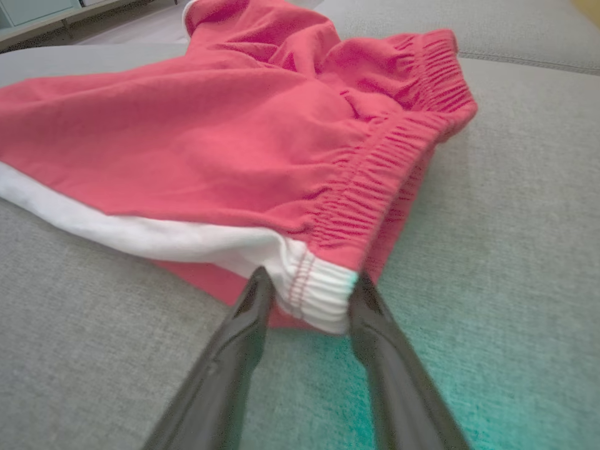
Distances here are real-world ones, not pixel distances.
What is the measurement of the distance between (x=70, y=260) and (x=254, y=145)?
9.7 cm

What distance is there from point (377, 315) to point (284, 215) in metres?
0.047

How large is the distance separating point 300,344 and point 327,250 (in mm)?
35

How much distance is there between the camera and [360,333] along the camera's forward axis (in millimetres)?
80

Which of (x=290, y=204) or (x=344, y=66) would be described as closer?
(x=290, y=204)

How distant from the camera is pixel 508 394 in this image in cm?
8.9

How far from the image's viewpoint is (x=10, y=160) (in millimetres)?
177

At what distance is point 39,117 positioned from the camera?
0.556 feet

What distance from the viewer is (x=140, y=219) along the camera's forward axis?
13.7 centimetres

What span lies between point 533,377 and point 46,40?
2.775 metres

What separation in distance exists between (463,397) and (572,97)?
0.825 ft

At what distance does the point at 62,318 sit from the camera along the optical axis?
4.70 inches

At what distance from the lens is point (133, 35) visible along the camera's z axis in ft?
6.432

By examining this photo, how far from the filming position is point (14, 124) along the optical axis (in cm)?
17.3

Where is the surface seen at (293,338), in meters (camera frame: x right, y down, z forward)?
(-0.002, 0.040, 0.106)

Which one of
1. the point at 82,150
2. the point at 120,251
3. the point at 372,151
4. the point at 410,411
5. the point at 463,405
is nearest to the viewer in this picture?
the point at 410,411

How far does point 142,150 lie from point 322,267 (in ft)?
0.389

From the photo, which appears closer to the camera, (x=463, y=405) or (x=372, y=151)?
(x=463, y=405)

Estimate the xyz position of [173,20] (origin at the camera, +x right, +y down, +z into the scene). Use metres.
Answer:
(-0.860, -1.386, 2.184)

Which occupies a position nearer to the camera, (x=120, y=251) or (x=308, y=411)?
(x=308, y=411)

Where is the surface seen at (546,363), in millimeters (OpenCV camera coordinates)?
(80, 45, 94)

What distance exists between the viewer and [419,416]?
0.057m

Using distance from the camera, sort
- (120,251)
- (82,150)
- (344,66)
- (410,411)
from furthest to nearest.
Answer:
(344,66) > (82,150) > (120,251) > (410,411)
